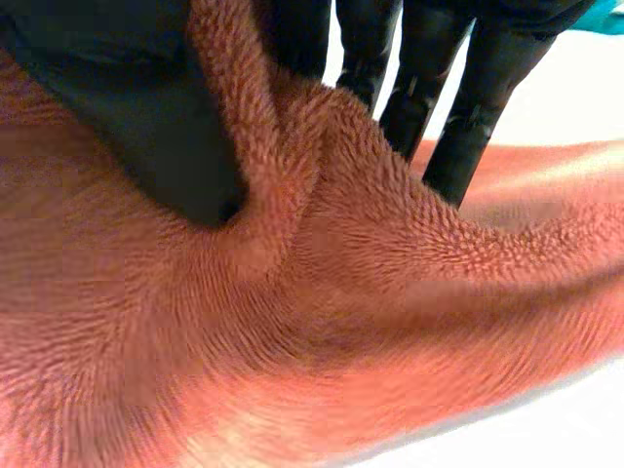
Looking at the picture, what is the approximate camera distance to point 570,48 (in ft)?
1.402

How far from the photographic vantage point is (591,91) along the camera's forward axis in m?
0.322

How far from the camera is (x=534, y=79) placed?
1.156 ft

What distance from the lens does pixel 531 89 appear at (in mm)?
332

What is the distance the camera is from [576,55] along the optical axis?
405 millimetres

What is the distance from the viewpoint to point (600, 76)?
13.76 inches

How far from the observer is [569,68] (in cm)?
37.1
